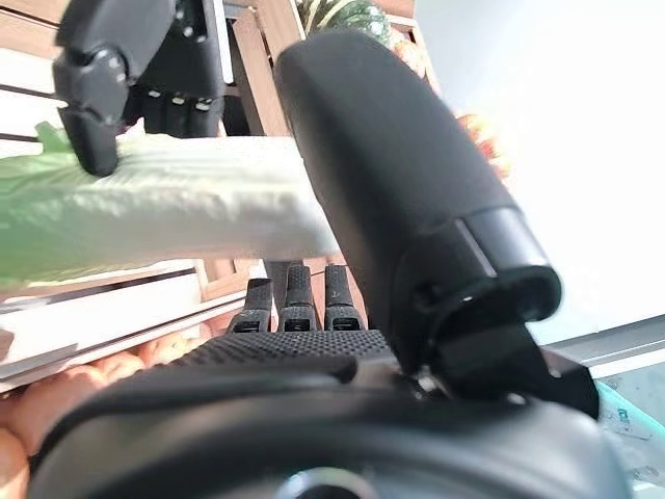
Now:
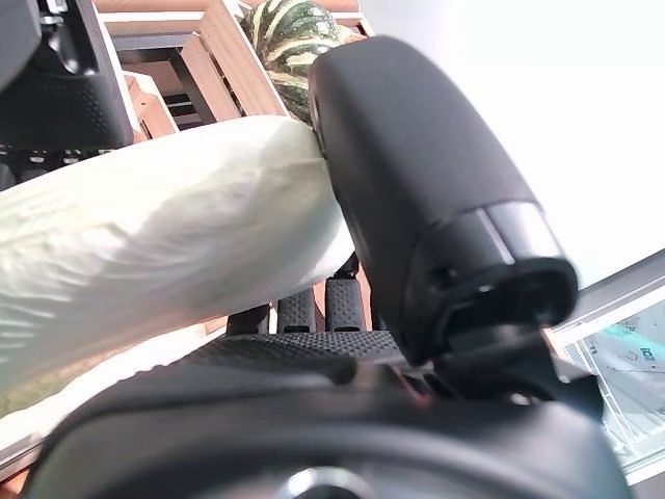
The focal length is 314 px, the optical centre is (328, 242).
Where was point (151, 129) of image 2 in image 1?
hidden
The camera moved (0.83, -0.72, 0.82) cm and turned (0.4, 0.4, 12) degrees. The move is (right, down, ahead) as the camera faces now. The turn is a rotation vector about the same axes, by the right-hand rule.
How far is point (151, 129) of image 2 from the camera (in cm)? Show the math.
Same point in image 1: hidden, so can't triangulate
Estimated depth ≈ 56.3 cm
